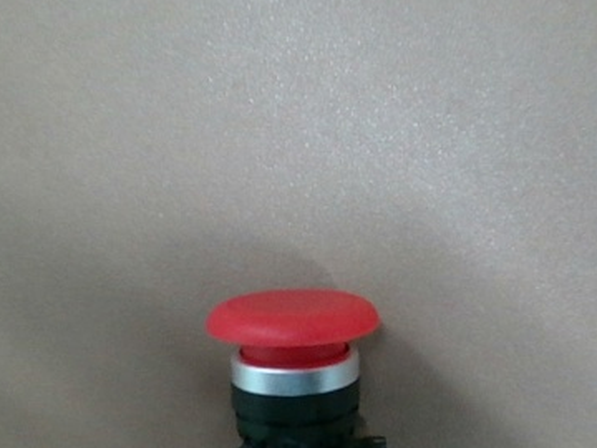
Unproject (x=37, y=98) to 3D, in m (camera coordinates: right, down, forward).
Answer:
(-0.065, -0.031, 0.167)

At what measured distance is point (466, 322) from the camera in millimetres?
158

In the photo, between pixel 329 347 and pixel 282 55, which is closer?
pixel 329 347

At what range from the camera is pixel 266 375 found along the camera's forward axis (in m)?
0.14

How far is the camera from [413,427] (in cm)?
16.0

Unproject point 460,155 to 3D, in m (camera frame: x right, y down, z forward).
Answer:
(0.040, -0.017, 0.158)

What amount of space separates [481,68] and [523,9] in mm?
18

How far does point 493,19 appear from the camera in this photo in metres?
0.16

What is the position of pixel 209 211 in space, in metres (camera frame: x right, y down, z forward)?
(-0.022, -0.003, 0.164)

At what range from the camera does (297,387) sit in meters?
0.14

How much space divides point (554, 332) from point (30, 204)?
136 millimetres

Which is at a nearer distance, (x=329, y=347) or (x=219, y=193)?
(x=329, y=347)

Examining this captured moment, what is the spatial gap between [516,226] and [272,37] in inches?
3.01

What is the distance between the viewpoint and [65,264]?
0.17 meters

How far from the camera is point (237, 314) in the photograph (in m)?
0.14

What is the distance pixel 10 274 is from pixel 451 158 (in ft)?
0.38

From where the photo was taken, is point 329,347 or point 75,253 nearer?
point 329,347

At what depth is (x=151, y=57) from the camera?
0.17 m

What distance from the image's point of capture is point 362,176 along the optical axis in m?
0.16

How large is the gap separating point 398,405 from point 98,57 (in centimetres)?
11.6

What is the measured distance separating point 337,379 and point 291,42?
8.3 cm
